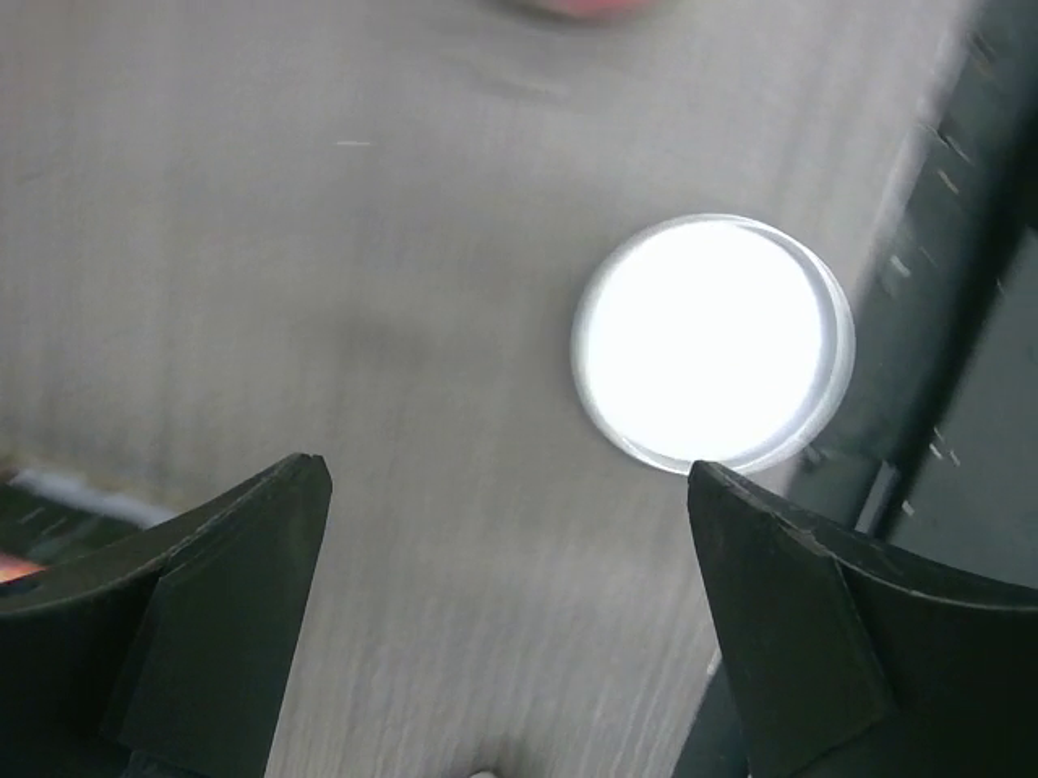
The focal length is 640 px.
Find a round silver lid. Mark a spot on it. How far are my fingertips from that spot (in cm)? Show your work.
Where the fingertips would meet: at (506, 470), depth ≈ 14.9 cm
Round silver lid: at (716, 328), depth ≈ 21.2 cm
Ahead = object depth - fingertip depth = 21.2 - 14.9 = 6.3 cm
Right of the fingertips ≈ 6.9 cm
Down from the fingertips ≈ -4.0 cm
Straight-line distance = √(ahead² + right² + down²) = √(6.3² + 6.9² + (-4.0)²) = 10.2 cm
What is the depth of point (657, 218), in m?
0.206
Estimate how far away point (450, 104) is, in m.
0.203
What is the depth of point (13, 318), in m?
0.234
